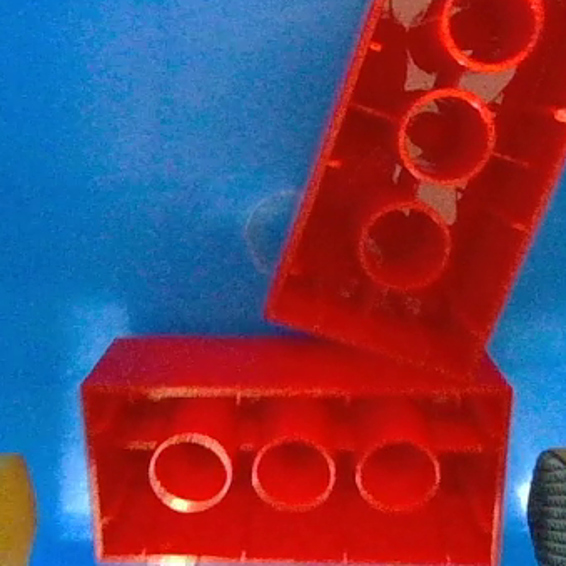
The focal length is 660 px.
Question: Could a parallel gripper set to 8.3 centimeters close around the red lego located at (404,443)? Format: JSON
Answer: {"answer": true}

Question: How long is it, the red lego located at (404,443) in cm? Format: JSON
Answer: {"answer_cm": 6.4}

